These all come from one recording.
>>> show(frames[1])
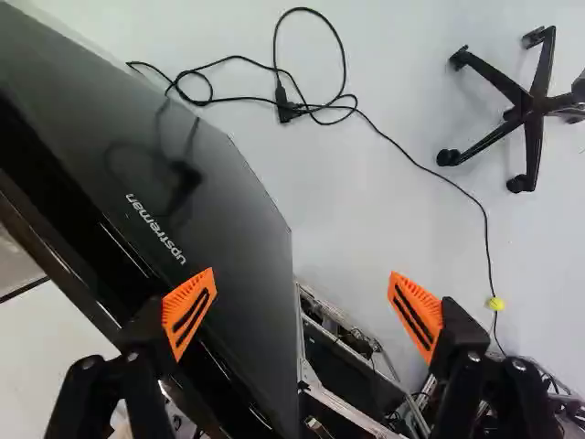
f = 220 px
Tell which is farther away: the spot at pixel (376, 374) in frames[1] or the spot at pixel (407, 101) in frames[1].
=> the spot at pixel (407, 101) in frames[1]
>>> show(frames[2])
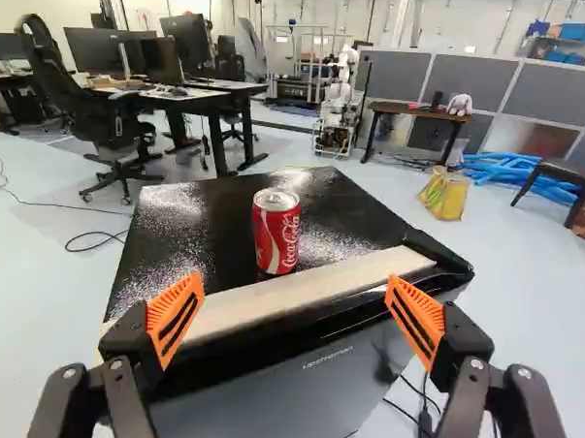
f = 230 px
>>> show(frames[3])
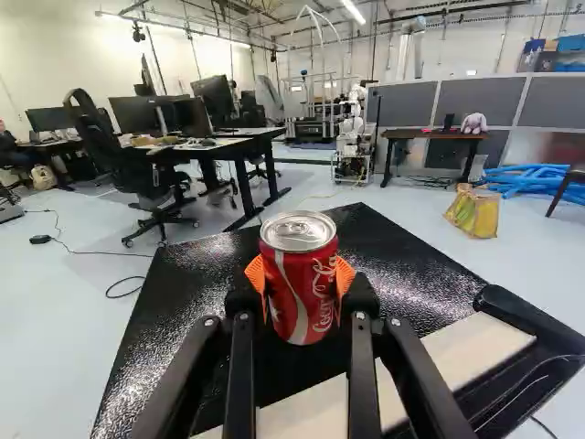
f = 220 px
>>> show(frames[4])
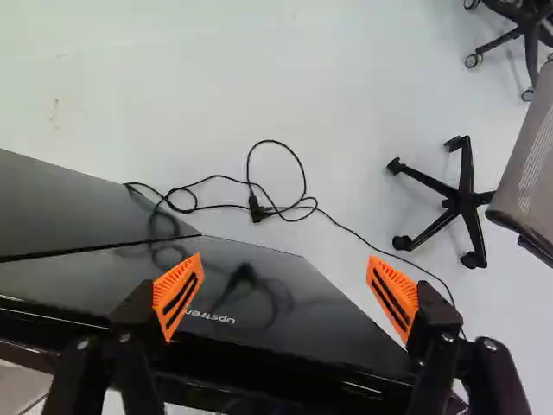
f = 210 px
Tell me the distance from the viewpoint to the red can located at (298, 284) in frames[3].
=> The red can located at (298, 284) in frames[3] sits about 15.9 centimeters away.
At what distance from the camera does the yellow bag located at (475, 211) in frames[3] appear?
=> Depth: 175.1 centimeters.
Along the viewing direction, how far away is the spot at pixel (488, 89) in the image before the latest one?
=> Depth: 251.0 centimeters.
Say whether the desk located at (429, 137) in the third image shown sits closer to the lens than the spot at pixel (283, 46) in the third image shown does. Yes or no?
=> yes
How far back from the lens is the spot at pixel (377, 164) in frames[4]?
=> Looks like 102.3 centimeters.
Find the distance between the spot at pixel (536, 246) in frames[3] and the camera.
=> 164.2 centimeters, roughly.
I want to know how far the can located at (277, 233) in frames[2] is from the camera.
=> It's about 27.4 centimeters away.
